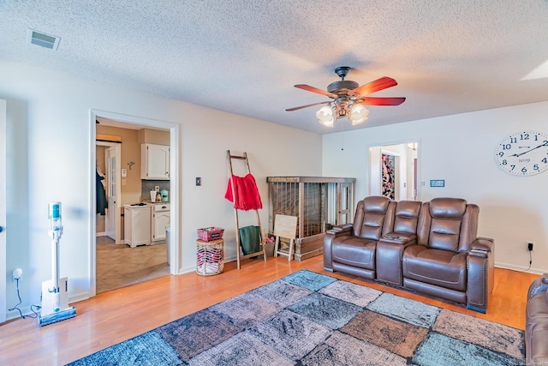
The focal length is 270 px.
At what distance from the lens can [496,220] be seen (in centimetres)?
422

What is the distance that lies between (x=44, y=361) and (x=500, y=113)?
6.04 metres

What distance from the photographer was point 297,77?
9.55 feet

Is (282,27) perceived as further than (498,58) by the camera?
No

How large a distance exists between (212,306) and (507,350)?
2.57 metres

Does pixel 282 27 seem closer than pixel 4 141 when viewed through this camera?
Yes

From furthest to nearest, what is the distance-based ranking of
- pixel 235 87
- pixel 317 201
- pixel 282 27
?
pixel 317 201
pixel 235 87
pixel 282 27

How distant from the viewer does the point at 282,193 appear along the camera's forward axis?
5.06m

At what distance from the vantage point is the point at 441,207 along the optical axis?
11.9 ft

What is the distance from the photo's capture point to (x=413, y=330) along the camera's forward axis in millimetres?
2404

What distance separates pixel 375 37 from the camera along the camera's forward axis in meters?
2.07

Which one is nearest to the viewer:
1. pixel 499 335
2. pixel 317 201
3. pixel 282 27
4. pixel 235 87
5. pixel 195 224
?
pixel 282 27

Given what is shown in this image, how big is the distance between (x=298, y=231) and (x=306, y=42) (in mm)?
3208

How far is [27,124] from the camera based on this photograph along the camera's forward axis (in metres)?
2.69

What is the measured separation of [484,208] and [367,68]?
131 inches

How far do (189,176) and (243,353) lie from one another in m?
2.57

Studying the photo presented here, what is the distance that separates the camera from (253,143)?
489 cm

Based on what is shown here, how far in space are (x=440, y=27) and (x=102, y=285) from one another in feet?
14.5

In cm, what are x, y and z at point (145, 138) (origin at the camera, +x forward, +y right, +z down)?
(589, -276, -96)

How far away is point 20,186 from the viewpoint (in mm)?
2650

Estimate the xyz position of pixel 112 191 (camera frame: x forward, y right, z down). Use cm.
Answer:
(616, -364, 19)

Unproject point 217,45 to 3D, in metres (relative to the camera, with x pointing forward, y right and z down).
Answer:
(2.24, -0.47, -1.12)

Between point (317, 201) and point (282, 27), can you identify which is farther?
point (317, 201)
